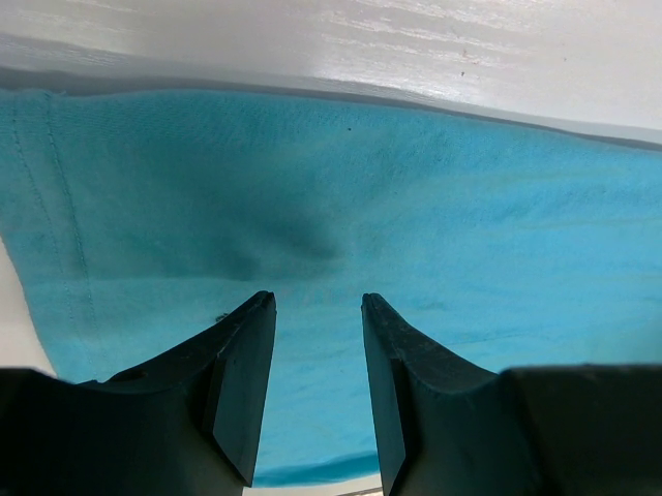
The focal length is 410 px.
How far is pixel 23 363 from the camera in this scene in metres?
0.166

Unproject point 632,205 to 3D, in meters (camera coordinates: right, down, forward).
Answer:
(0.133, -0.022, 0.178)

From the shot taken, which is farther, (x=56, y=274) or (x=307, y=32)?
(x=56, y=274)

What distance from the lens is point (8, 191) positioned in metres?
0.103

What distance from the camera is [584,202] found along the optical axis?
0.557ft

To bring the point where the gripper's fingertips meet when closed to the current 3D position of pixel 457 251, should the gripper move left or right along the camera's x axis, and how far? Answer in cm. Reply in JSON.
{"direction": "right", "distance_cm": 5.9}

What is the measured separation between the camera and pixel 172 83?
0.106 meters

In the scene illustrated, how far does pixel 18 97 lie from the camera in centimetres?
9.4

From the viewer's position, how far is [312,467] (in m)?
0.309

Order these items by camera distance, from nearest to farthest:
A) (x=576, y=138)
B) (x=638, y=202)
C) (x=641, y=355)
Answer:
1. (x=576, y=138)
2. (x=638, y=202)
3. (x=641, y=355)

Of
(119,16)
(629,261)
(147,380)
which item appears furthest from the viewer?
(629,261)

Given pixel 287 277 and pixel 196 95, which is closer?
pixel 196 95

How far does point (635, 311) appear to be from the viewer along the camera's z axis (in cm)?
25.7

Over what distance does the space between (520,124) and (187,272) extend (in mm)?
129

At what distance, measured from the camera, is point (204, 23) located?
0.098 m

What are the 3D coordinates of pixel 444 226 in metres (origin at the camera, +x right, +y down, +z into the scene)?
(0.044, -0.011, 0.162)

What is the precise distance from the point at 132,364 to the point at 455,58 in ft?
0.546

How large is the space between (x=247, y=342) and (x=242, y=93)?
0.218 ft

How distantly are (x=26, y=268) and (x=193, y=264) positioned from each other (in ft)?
0.160

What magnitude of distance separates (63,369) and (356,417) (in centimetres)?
17.9

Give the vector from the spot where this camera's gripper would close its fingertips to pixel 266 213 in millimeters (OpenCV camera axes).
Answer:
(-16, -30, -16)

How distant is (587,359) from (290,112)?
0.295 m

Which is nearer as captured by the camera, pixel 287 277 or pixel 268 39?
pixel 268 39

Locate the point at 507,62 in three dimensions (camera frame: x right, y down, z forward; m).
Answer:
(0.054, -0.059, 0.124)

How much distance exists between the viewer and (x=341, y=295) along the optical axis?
0.178 meters

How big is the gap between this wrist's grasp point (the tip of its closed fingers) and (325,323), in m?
0.044

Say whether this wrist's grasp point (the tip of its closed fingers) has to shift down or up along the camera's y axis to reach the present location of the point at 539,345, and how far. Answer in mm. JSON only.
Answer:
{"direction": "down", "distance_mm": 43}
